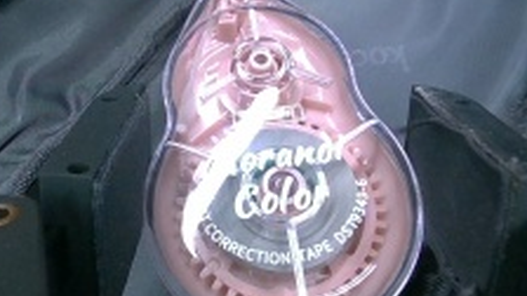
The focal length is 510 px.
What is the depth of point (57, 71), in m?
0.140
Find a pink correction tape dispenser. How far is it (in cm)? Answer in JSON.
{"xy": [283, 200], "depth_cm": 8.2}
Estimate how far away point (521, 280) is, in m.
0.074
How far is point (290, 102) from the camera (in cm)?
9.1
